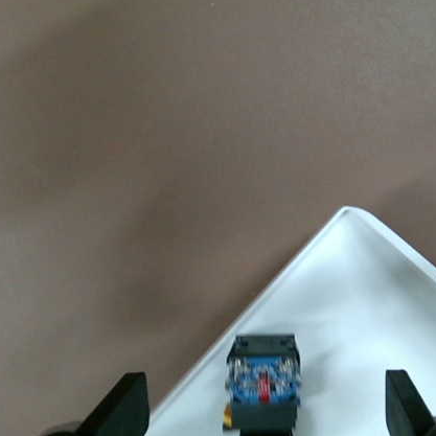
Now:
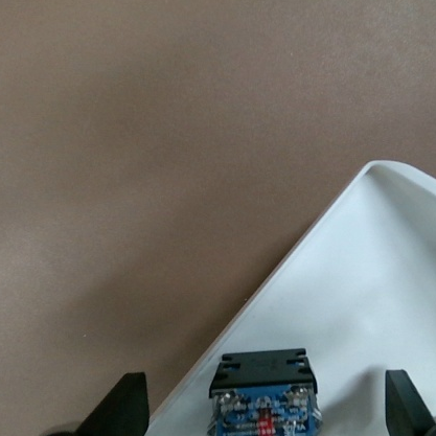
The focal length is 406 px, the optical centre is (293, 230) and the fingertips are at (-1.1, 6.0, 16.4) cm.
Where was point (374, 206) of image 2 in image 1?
[348, 238]
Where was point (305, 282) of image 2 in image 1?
[296, 287]
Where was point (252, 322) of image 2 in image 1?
[257, 313]
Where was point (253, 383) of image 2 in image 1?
[256, 355]
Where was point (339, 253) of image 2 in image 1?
[321, 270]
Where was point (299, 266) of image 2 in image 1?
[292, 276]
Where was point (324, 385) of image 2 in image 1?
[305, 358]
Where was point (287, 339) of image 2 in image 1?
[281, 326]
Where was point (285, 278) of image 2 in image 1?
[282, 285]
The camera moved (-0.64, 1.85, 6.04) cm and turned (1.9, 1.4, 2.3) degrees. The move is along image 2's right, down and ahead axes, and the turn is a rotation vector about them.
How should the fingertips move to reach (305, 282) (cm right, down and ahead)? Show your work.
Same point in image 1: (296, 287)
Lens distortion: small
With the camera's turn undone = (296, 287) rotated by (-1.9, -1.4, -2.3) degrees = (289, 301)
Parallax in y = 301 − 282 = 19 px
Pixels from centre = 301 − 230 = 71 px
Depth = (focal length × move down − pixels from centre × move ahead) / parallax = (406 × 1.85 − 71 × 6.04) / 19 = (751.1 − 428.84) / 19 = 322.26 / 19 = 17.0 cm
Right of the camera = (x − centre x) × depth / focal length = (305 − 293) × 17.0 / 406 = 0.5 cm
Down from the camera = (y − centre y) × depth / focal length = (282 − 230) × 17.0 / 406 = 2.2 cm
From the fingertips = (right, down, depth) − fingertips = (0.5, 2.2, 17.0) − (-1.1, 6.0, 16.4) = (1.6, -3.8, 0.6) cm
Between the fingers? no
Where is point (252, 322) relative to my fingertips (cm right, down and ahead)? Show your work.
Same point in image 1: (257, 313)
Lens distortion: small
With the camera's turn undone = (257, 313) rotated by (-1.9, -1.4, -2.3) degrees = (250, 329)
Parallax in y = 329 − 322 = 7 px, too small to triangulate
Depth ≈ 16.5 cm
Right of the camera = (x − centre x) × depth / focal length = (252 − 293) × 16.5 / 406 = -1.7 cm
Down from the camera = (y − centre y) × depth / focal length = (322 − 230) × 16.5 / 406 = 3.7 cm
From the fingertips = (right, down, depth) − fingertips = (-1.7, 3.7, 16.5) − (-1.1, 6.0, 16.4) = (-0.6, -2.3, 0.1) cm
Between the fingers? no
